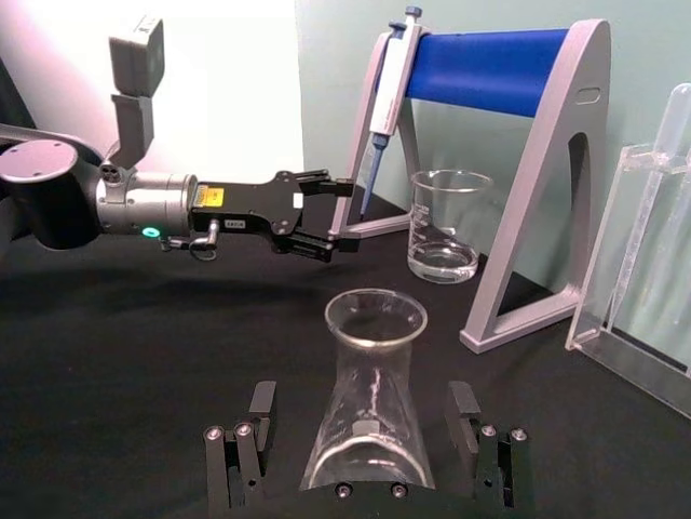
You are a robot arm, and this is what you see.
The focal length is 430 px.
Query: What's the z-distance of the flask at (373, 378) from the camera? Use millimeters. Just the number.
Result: 183
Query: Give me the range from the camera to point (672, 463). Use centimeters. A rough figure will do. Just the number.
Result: 29
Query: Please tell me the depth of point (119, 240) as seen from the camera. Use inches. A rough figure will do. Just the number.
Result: 25
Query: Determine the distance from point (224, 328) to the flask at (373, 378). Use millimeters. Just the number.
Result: 281
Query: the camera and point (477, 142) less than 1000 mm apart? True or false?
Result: True.
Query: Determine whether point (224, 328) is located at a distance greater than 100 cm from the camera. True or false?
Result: False.
